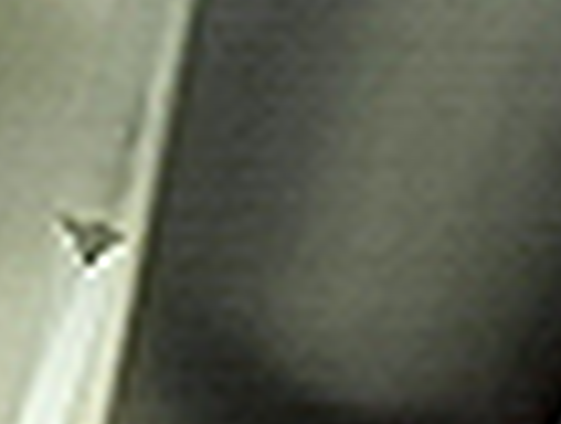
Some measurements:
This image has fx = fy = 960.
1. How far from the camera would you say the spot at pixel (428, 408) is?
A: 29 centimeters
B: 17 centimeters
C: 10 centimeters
C
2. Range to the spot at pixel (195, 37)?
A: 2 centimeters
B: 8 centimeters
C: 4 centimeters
B
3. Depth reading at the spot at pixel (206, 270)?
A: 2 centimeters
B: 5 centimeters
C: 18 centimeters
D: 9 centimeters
D
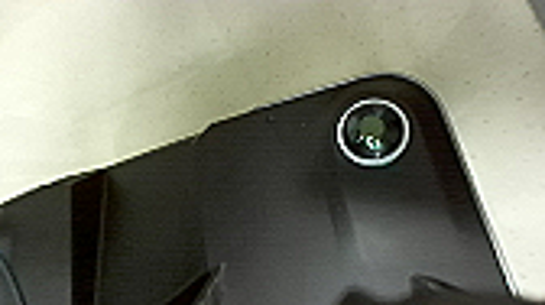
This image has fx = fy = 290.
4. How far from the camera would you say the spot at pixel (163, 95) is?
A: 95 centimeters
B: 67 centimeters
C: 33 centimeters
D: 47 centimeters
B
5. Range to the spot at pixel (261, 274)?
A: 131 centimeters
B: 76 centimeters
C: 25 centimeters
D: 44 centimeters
C
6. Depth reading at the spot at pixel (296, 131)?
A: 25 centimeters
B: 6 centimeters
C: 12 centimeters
A
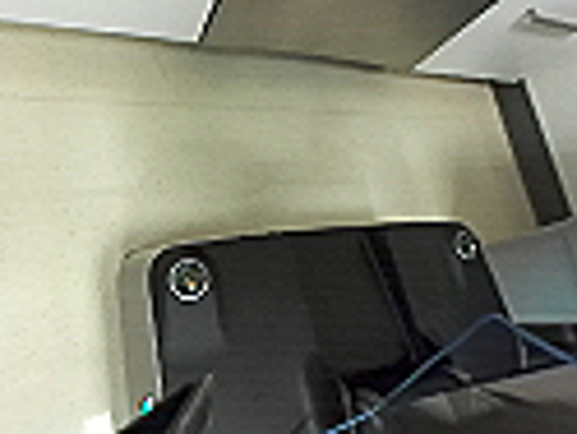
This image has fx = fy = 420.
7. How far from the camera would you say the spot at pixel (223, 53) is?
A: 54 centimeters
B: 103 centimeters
B
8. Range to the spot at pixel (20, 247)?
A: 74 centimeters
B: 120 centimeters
A
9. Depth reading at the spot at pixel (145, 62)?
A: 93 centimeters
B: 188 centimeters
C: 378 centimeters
A
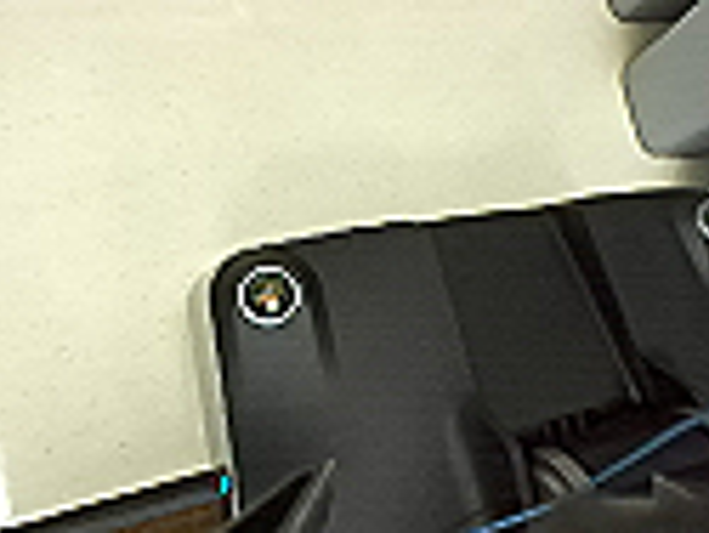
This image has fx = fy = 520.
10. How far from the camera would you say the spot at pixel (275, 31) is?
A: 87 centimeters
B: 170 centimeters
A
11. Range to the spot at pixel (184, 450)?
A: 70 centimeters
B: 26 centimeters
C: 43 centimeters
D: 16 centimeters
A
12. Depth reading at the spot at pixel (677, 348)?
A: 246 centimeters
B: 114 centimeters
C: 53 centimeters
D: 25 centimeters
C
